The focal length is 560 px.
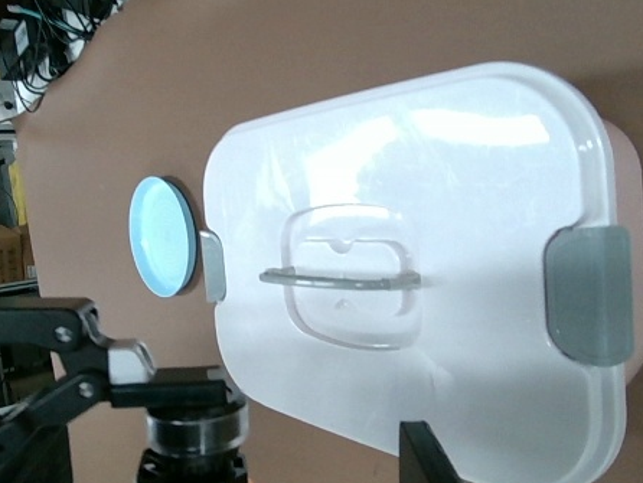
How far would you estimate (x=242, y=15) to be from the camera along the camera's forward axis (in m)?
0.659

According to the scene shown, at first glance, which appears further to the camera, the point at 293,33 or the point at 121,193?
the point at 121,193

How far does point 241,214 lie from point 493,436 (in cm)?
24.7

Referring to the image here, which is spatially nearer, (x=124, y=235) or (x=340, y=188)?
(x=340, y=188)

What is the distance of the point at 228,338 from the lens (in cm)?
48.7

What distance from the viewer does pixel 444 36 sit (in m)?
0.479

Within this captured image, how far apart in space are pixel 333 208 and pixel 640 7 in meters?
0.239

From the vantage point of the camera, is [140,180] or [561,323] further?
[140,180]

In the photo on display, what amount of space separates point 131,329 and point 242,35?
0.578m

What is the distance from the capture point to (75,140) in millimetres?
1071

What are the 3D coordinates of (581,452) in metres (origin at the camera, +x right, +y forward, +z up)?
(0.128, 0.288, -0.104)

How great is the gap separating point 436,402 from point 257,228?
189 millimetres

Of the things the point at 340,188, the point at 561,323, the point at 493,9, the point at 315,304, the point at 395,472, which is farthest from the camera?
the point at 395,472

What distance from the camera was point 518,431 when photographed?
12.23 inches

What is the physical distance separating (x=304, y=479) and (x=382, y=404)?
362 mm

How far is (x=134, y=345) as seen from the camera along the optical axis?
0.170 metres

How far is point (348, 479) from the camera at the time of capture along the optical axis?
62.9cm

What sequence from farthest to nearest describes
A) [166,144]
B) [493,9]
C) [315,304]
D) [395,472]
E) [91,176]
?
[91,176], [166,144], [395,472], [493,9], [315,304]

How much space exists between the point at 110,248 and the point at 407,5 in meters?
0.732

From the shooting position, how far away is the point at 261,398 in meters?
0.465

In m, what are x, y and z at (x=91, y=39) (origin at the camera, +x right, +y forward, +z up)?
(-0.413, 0.960, 0.363)

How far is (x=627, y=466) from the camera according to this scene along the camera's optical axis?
42.5 centimetres

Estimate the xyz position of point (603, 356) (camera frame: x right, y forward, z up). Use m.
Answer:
(0.129, 0.270, -0.053)
